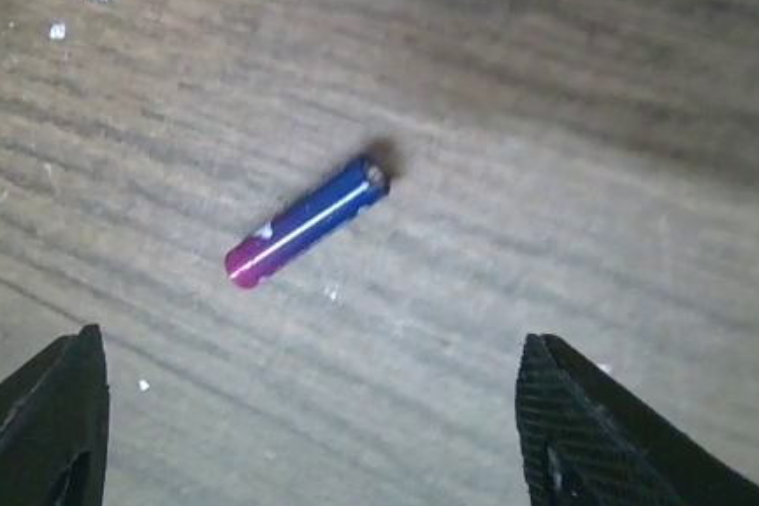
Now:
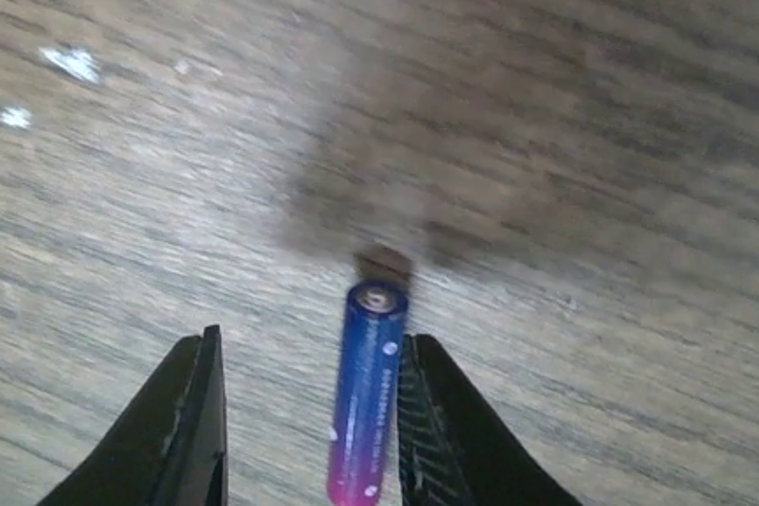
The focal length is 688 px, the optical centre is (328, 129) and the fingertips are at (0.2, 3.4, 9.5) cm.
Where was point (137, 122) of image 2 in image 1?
[134, 26]
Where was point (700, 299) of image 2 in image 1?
[524, 127]
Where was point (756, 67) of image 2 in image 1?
out of view
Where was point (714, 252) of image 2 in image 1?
[528, 85]
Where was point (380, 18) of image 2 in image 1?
out of view
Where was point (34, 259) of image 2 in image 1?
[67, 142]
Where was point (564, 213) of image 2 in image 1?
[419, 66]
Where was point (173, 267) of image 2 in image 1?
[159, 138]
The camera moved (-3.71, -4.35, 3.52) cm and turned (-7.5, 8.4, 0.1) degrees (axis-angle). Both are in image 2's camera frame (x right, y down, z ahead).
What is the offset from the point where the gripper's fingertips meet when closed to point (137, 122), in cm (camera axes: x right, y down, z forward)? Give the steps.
In image 1: (134, 26)
Lens distortion: small
Without the rotation = (134, 26) rotated by (7.5, -8.4, -0.1) degrees = (11, -77)
Disparity in y = -77 - 122 = -199 px
Pixels from centre = -77 - 129 = -206 px
Depth = (focal length * move down - pixels from centre * move ahead) / disparity = (688 * (-4.35) - (-206) * 3.52) / (-199) = (-2992.8 - (-725.12)) / (-199) = -2267.68 / (-199) = 11.4 cm
Right of the camera = (x - centre x) * depth / focal length = (137 - 328) * 11.4 / 688 = -3.2 cm
Down from the camera = (y - centre y) * depth / focal length = (122 - 129) * 11.4 / 688 = -0.1 cm
Offset = (right, down, depth) - fingertips = (-3.2, -0.1, 11.4) - (0.2, 3.4, 9.5) = (-3.4, -3.5, 1.9) cm
Would closing now pinch that exact spot? no
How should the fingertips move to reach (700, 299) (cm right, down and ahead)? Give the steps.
In image 1: (524, 127)
Lens distortion: small
Without the rotation = (524, 127) rotated by (7.5, -8.4, -0.1) degrees = (420, 37)
Disparity in x = 420 - 700 = -280 px
Pixels from centre = 420 - 328 = 92 px
Depth = (focal length * move right - pixels from centre * move ahead) / disparity = (688 * (-3.71) - 92 * 3.52) / (-280) = (-2552.48 - 323.84) / (-280) = -2876.32 / (-280) = 10.3 cm
Right of the camera = (x - centre x) * depth / focal length = (700 - 328) * 10.3 / 688 = 5.6 cm
Down from the camera = (y - centre y) * depth / focal length = (299 - 129) * 10.3 / 688 = 2.5 cm
Offset = (right, down, depth) - fingertips = (5.6, 2.5, 10.3) - (0.2, 3.4, 9.5) = (5.4, -0.9, 0.8) cm
Would closing now pinch that exact spot? no
